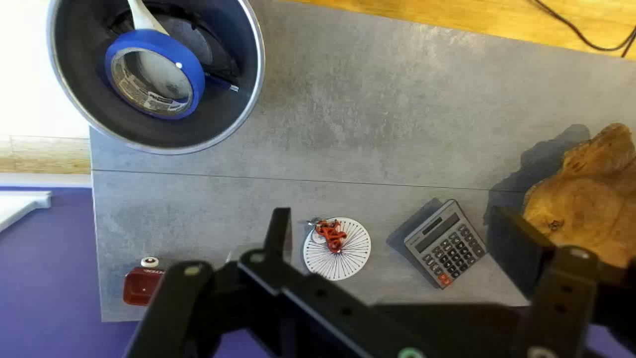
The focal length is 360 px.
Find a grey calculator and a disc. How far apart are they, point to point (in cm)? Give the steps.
Grey calculator: pixel (446, 244), depth ≈ 57.2 cm
Disc: pixel (343, 264), depth ≈ 55.4 cm
Gap in the image plane ≈ 16.5 cm
Depth gap = 57.2 - 55.4 = 1.8 cm
Distance = sqrt(gap in the image plane^2 + depth gap^2) = sqrt(16.5^2 + 1.8^2) = 16.6 cm
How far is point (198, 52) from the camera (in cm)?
42.2
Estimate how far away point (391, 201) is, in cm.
54.7
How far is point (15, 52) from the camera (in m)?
0.990
